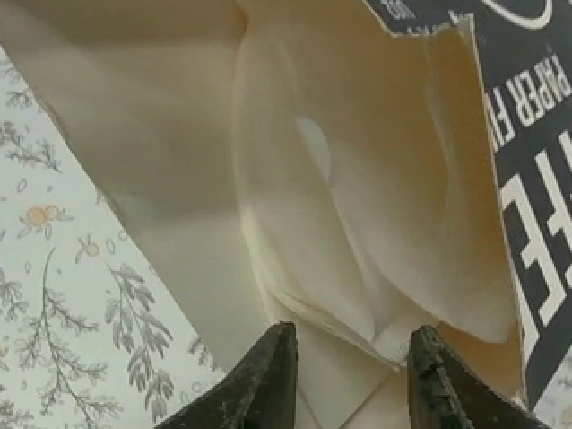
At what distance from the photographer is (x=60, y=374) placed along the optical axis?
0.46 m

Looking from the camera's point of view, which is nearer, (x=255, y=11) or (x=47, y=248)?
(x=255, y=11)

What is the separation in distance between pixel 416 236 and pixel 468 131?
0.02 metres

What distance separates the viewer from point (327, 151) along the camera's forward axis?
0.15 m

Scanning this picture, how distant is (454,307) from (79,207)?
40.3 cm

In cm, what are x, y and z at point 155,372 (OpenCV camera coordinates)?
(-8.6, 10.5, 47.3)

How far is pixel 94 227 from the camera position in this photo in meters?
0.50

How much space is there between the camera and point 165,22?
155 mm

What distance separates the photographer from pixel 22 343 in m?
0.46

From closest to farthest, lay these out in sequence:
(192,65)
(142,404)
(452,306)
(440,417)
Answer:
(440,417)
(452,306)
(192,65)
(142,404)

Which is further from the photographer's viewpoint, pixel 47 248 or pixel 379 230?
pixel 47 248

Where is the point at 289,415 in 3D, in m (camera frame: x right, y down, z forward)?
(0.001, 0.039, 0.134)

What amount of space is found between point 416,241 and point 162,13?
7.2cm

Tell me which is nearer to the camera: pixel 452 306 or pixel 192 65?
pixel 452 306

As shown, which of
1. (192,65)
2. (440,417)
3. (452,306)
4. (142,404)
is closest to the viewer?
(440,417)

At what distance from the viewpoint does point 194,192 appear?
16.4cm

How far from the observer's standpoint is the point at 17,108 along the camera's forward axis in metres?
0.52

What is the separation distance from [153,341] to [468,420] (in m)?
0.41

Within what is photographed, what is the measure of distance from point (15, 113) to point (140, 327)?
174mm

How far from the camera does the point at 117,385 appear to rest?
46.6 cm

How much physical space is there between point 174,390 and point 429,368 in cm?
38.0

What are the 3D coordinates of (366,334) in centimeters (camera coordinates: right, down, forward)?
(1.7, 2.6, 14.8)

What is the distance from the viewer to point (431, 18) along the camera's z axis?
123mm
